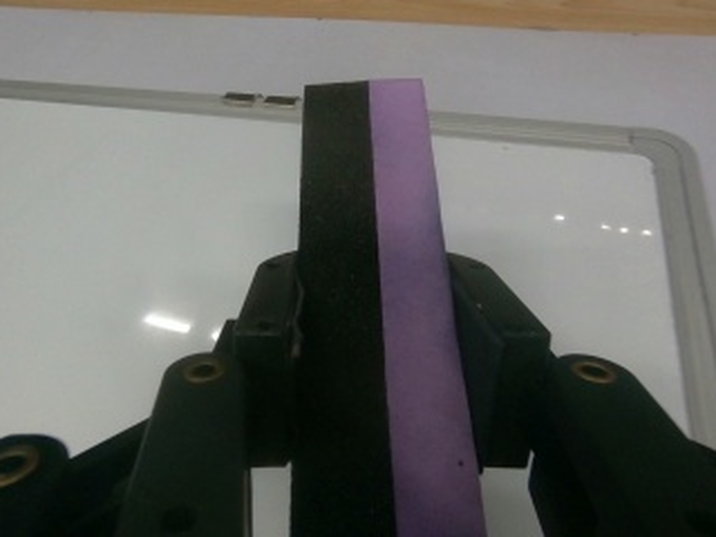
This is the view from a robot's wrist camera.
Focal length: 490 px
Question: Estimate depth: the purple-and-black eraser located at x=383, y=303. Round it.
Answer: Depth: 9 cm.

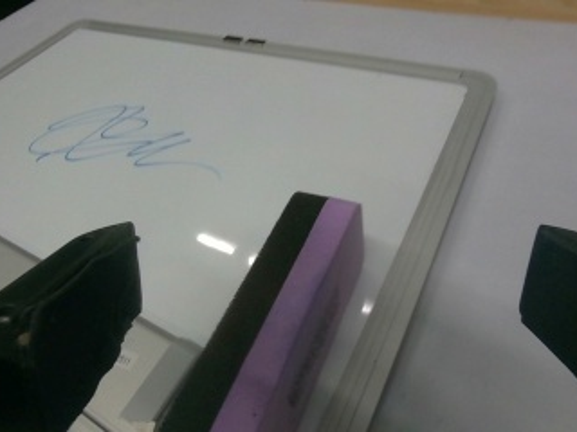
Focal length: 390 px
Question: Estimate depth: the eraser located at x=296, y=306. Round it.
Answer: Depth: 14 cm.

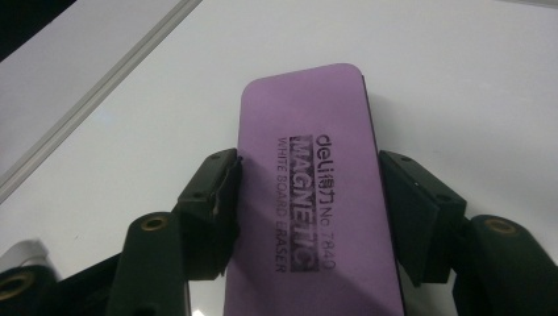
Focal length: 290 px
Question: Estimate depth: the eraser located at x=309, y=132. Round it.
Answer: Depth: 9 cm.

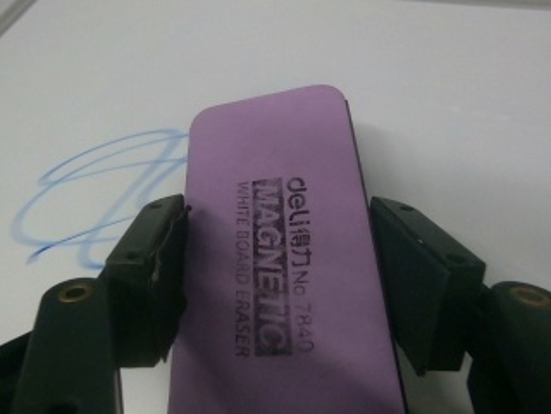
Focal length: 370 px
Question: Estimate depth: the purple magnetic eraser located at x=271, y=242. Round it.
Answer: Depth: 9 cm.

